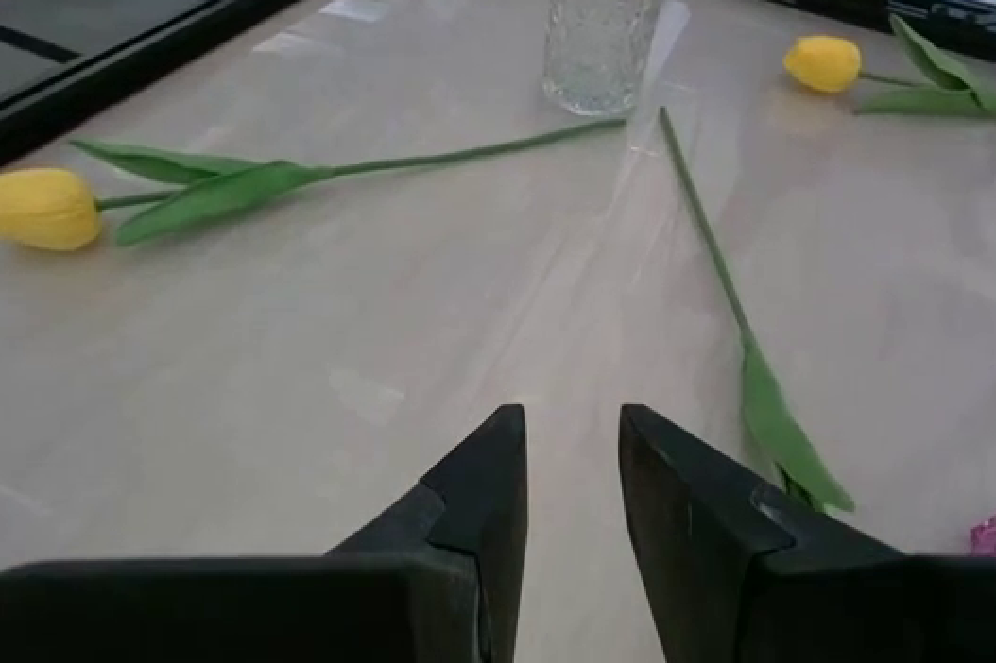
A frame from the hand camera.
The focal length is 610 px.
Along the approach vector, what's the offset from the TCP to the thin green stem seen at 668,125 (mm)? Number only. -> 309
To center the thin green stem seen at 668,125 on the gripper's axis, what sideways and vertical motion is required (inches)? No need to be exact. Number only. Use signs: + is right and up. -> (3, 2)
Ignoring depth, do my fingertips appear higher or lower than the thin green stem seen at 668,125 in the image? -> lower
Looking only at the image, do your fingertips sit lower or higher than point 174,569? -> higher
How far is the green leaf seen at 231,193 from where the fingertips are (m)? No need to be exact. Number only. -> 0.24
